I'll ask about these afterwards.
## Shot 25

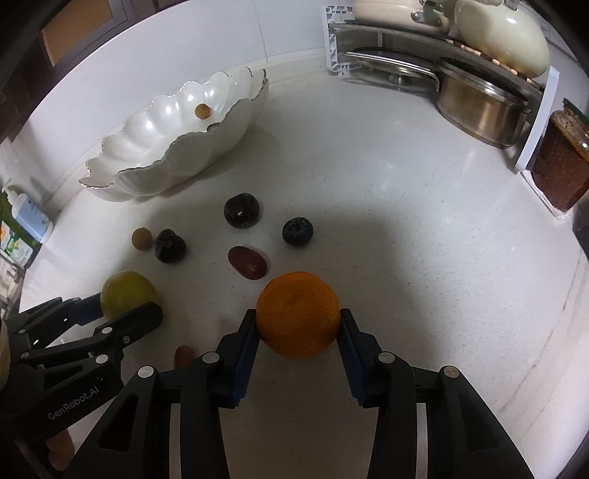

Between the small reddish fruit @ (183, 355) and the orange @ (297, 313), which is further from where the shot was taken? The small reddish fruit.
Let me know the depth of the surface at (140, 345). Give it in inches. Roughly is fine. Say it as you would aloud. Five inches.
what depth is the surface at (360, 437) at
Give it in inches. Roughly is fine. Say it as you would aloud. Four inches.
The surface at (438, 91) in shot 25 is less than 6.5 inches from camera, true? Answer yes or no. No.
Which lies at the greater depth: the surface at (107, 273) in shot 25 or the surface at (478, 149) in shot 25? The surface at (478, 149) in shot 25.
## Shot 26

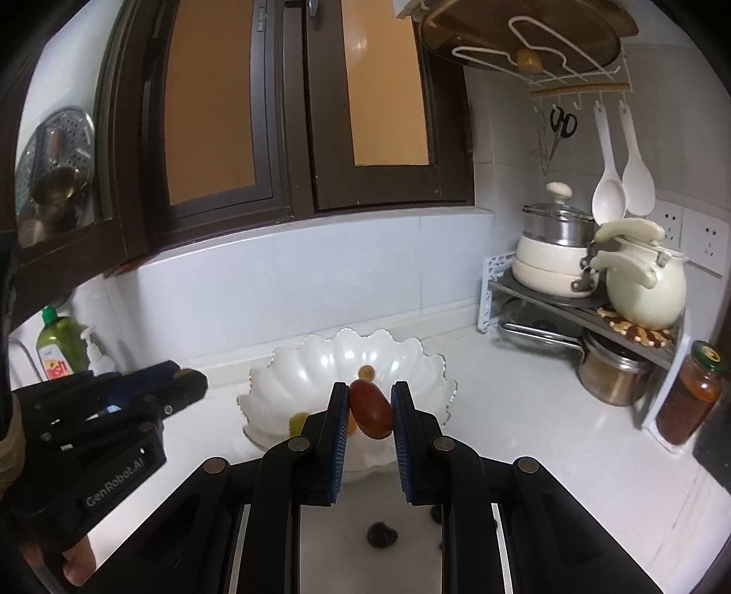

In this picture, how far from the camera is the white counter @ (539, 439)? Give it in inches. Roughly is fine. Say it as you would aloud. Twelve inches.
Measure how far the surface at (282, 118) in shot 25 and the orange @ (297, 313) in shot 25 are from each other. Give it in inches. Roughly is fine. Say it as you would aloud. Eleven inches.
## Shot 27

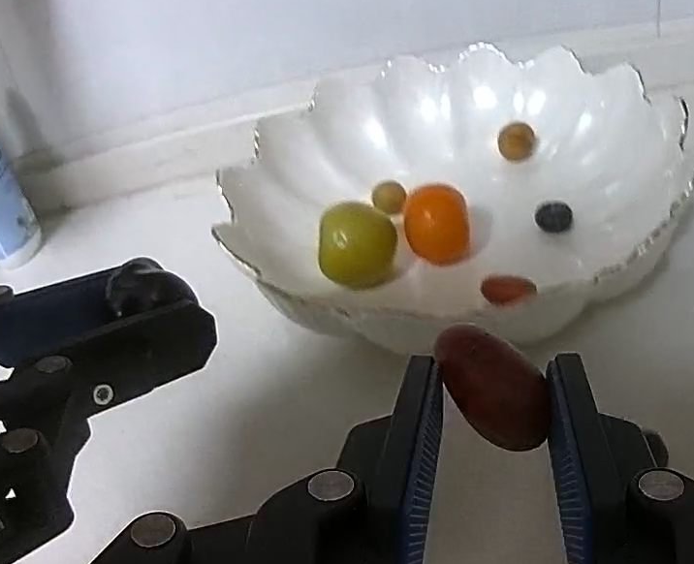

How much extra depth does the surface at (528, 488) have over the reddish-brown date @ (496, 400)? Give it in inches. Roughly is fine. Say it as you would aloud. Five inches.
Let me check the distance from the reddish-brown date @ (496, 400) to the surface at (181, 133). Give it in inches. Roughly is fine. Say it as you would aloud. Eighteen inches.
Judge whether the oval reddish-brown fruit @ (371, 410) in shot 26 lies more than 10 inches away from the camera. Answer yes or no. No.
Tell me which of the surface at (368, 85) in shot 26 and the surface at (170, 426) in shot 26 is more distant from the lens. The surface at (368, 85) in shot 26.
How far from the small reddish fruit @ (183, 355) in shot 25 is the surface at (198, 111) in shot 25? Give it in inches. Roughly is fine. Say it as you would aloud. Fourteen inches.
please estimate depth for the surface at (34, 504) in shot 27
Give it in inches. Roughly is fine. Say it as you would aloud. Three inches.
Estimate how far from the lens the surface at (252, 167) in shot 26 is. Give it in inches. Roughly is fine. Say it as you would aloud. Nineteen inches.
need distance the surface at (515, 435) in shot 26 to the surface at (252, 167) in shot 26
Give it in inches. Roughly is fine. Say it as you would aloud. Twenty-six inches.
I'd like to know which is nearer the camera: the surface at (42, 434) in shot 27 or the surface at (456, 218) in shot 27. The surface at (42, 434) in shot 27.
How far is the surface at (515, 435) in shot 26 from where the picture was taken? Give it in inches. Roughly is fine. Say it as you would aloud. Thirteen inches.
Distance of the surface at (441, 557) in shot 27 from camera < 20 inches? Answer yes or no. Yes.
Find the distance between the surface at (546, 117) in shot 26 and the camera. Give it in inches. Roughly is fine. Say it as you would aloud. Fourteen inches.
